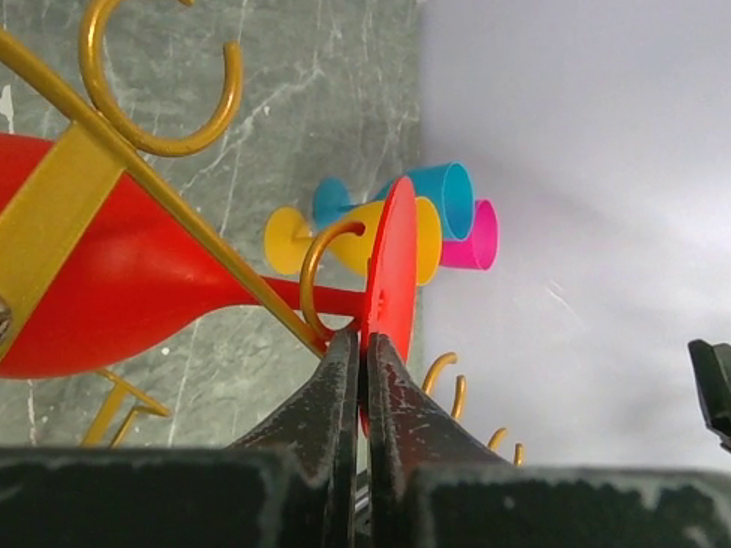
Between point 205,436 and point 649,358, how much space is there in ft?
1.913

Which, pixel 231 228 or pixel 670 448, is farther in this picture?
pixel 670 448

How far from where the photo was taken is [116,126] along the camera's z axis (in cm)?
10.5

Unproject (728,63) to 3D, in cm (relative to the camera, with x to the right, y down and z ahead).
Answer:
(44.5, -25.8, 70.3)

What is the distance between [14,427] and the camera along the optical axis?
1.334 ft

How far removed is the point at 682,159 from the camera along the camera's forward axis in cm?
74.0

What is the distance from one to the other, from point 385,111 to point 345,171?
13.3cm

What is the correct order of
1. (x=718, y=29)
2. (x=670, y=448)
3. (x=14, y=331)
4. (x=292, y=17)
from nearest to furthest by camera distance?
1. (x=14, y=331)
2. (x=292, y=17)
3. (x=718, y=29)
4. (x=670, y=448)

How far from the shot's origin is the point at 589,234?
2.665 ft

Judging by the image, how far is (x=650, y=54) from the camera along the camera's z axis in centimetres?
74.8

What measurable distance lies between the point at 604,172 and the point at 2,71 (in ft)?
2.293

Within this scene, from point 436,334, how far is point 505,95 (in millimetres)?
388

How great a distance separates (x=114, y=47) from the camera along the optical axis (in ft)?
1.509

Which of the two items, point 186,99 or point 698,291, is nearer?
point 186,99

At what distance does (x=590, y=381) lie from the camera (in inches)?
32.72

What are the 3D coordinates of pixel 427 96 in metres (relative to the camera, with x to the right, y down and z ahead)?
(0.099, -0.283, 0.927)

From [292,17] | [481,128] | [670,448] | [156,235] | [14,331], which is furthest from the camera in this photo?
[481,128]

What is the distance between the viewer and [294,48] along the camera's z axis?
0.643 m

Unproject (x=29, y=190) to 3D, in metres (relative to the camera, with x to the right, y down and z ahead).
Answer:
(-0.053, -0.013, 0.091)

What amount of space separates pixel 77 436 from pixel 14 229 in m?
0.416

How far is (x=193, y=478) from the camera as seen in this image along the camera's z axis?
0.119 feet

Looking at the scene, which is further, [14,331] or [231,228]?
[231,228]

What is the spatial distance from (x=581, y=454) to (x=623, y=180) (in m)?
0.396
